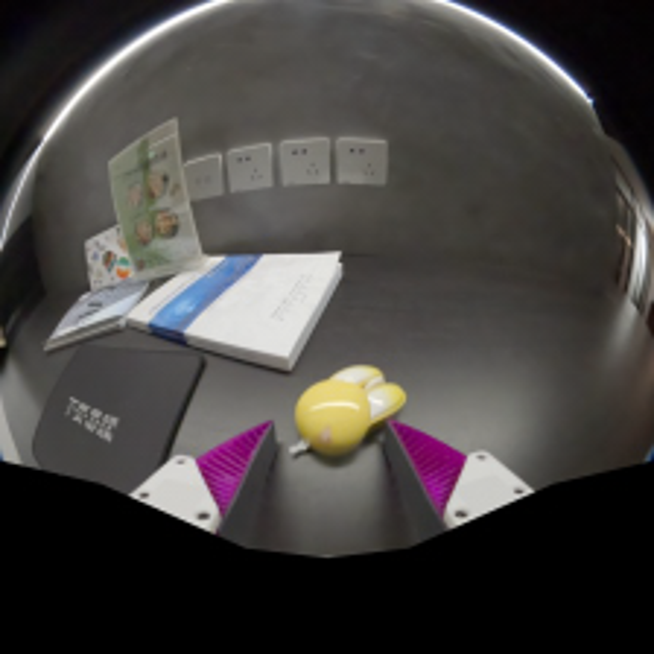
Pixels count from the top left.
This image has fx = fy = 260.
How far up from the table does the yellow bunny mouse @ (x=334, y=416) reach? Approximately 1.6 inches
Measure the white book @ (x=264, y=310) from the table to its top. Approximately 1.3 inches
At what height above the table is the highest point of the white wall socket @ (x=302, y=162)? Approximately 8.8 inches
